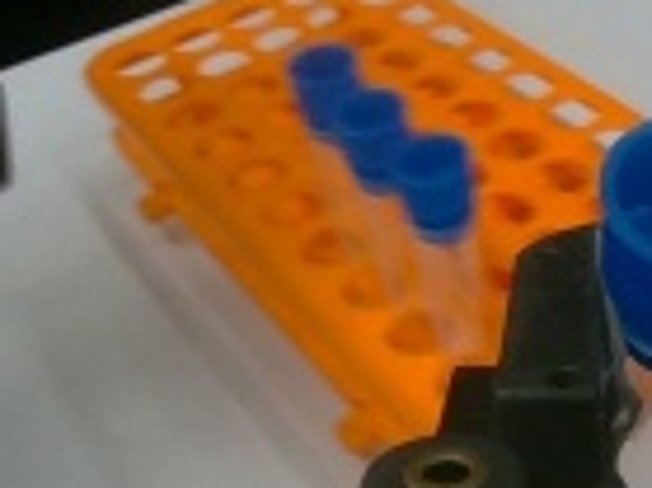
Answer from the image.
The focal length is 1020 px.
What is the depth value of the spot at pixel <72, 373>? 353 mm
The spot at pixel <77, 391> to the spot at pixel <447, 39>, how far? 173 mm
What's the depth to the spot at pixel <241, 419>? 321 mm
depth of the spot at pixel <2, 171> 188 mm
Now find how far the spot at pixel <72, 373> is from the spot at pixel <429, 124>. 139 mm
